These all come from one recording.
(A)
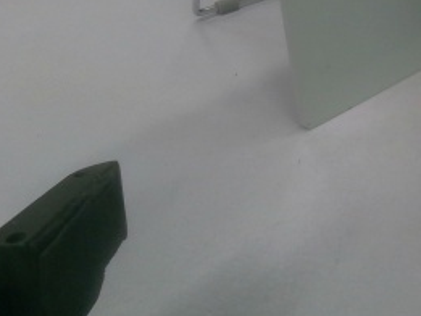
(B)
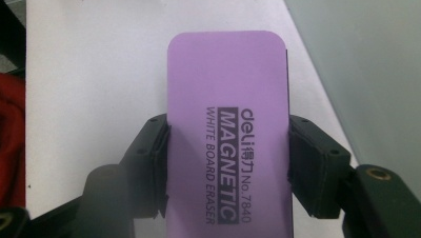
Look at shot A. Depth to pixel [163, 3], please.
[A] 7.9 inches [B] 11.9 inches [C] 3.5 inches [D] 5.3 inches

B

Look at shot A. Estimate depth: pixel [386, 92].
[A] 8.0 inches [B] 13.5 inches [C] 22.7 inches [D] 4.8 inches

A

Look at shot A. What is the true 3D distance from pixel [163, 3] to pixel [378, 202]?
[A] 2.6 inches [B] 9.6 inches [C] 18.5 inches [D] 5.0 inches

B

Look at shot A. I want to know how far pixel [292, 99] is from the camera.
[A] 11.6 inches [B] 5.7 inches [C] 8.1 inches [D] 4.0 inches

C

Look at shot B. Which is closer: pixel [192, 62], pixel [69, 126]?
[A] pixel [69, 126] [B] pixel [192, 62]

B

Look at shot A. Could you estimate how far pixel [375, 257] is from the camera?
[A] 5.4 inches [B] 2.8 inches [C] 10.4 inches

A

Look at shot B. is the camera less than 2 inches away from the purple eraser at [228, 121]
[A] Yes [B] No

B

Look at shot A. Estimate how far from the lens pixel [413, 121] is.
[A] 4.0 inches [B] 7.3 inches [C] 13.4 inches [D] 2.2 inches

B

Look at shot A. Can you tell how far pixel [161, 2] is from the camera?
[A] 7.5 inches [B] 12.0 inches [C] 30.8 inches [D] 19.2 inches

B

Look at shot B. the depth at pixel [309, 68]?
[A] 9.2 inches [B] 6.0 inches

B

